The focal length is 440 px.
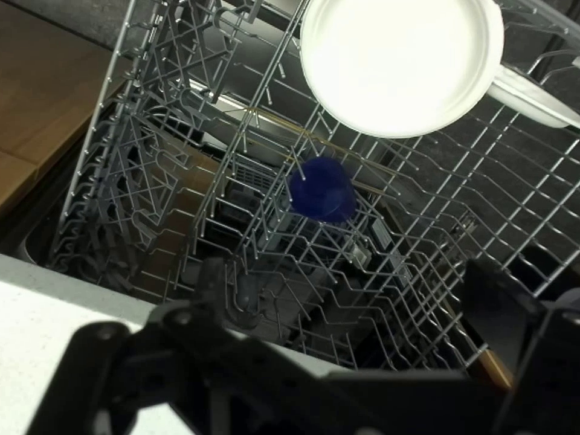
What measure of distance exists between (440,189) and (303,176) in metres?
0.208

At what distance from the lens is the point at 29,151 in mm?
483

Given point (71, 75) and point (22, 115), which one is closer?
point (22, 115)

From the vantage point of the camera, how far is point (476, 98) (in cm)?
41.9

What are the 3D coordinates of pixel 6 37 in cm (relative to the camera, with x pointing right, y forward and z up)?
(-49.8, 74.3, 31.8)

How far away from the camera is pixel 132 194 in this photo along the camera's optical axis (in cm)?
45.6

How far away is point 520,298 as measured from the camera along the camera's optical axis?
131mm

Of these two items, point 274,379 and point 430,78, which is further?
point 430,78

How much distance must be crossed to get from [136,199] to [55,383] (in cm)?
39.4

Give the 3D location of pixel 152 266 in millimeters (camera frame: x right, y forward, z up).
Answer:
(-200, 631, -71)

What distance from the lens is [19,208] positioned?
423 mm

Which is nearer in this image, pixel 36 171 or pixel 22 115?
pixel 36 171

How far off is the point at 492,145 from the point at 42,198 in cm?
56.2

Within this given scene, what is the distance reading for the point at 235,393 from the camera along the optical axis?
0.088 meters

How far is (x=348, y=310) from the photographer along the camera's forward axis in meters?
0.721

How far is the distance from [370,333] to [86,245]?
473 millimetres

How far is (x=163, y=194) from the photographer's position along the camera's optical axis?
0.445m

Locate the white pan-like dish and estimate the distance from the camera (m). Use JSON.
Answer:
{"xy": [399, 61], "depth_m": 0.432}
